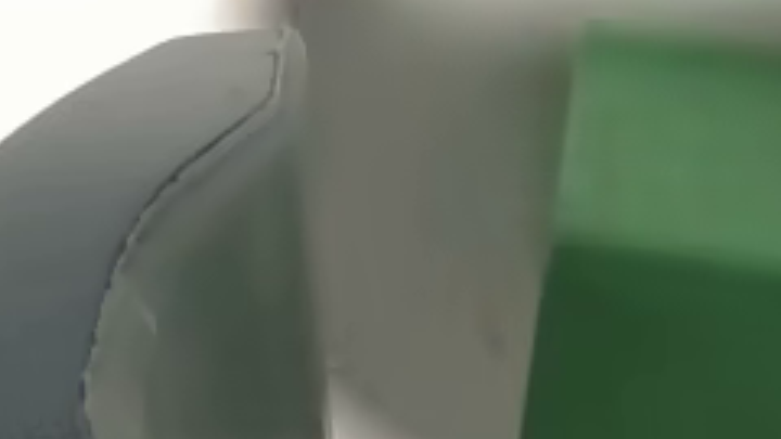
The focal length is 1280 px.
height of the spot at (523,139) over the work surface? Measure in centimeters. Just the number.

0.0

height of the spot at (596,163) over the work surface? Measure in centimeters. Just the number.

3.0

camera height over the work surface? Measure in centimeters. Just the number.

13.3

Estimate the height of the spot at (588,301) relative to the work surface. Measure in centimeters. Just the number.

4.1

